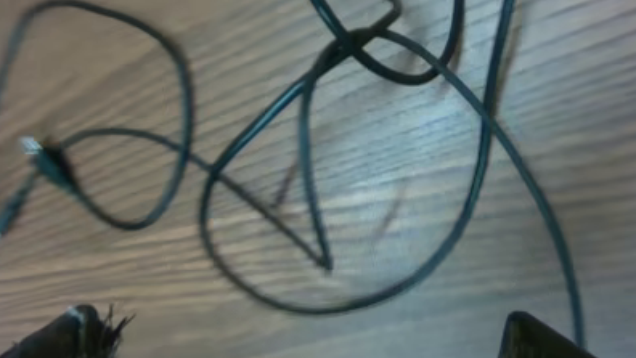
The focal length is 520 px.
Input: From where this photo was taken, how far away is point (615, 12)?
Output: Looks like 0.247m.
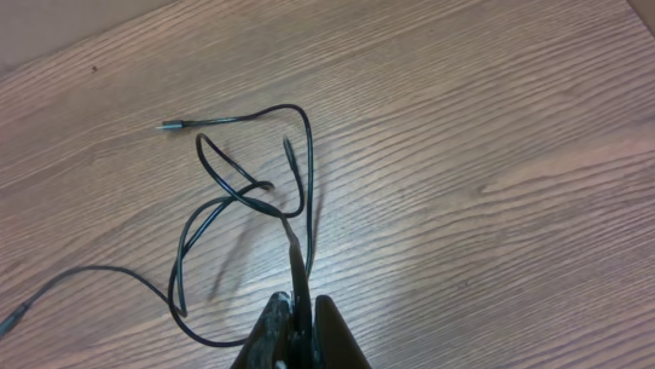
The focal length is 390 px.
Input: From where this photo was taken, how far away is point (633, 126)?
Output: Looks like 0.434m.
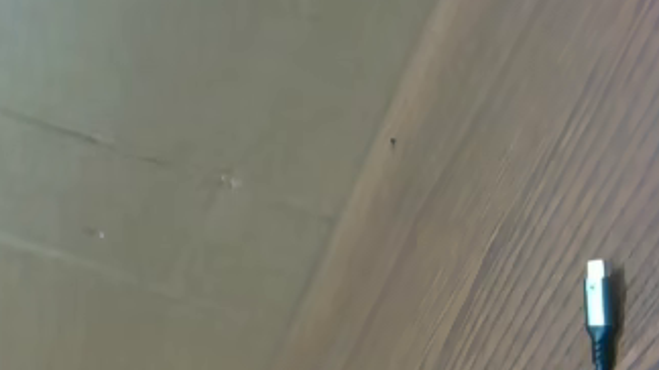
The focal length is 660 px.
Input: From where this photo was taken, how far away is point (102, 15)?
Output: Looks like 0.556m.
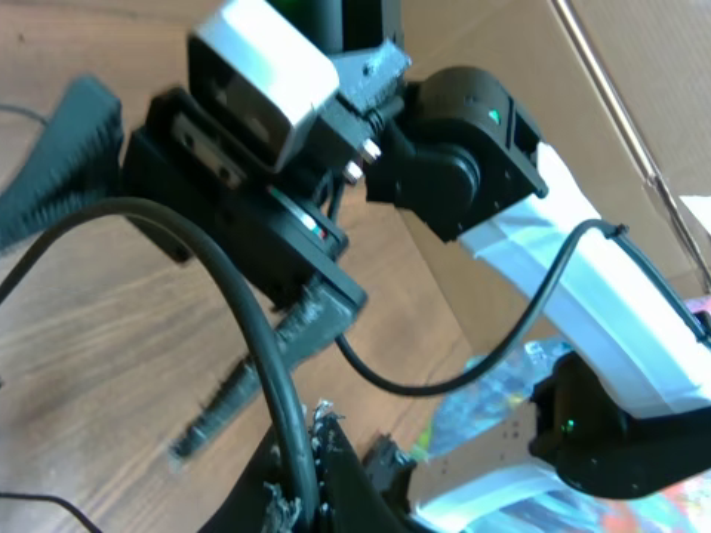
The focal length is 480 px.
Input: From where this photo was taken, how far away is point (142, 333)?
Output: Looks like 0.521m.
